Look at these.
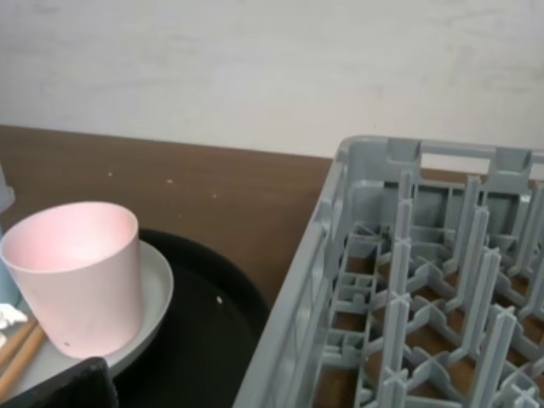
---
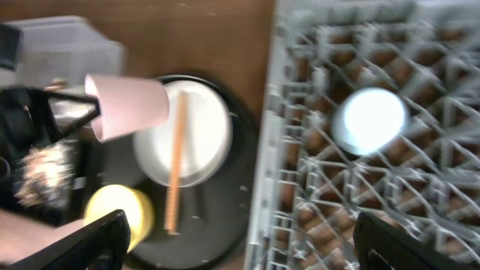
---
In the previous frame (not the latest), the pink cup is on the left.
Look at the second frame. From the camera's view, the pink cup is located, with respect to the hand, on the left.
